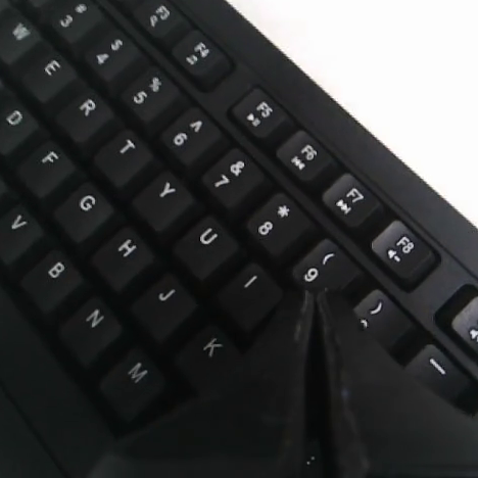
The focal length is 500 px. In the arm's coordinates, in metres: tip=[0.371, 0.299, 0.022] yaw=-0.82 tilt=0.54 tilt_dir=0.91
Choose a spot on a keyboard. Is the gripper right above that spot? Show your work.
Keyboard: at (176, 181)
Going straight down, the gripper lands at: (317, 347)
Error right in the image ≈ -0.041 m
Error up in the image ≈ 0.047 m
Image right, in the arm's axes = (cos(yaw), sin(yaw)) = (cos(-0.82), sin(-0.82)) = (0.682, -0.731)
Image up, in the arm's axes = (-sin(yaw), cos(yaw)) = (0.731, 0.682)
Move = error right × image right + error up × image up = -0.041 × (0.682, -0.731) + 0.047 × (0.731, 0.682) = (0.006, 0.062) m
Goal = tip + move = (0.371, 0.299) + (0.006, 0.062) = (0.377, 0.361) m
Length of the move = √(0.006² + 0.062²) = 0.062 m
Lined up (within 0.02 m)? 0.062 ≥ 0.02, so no
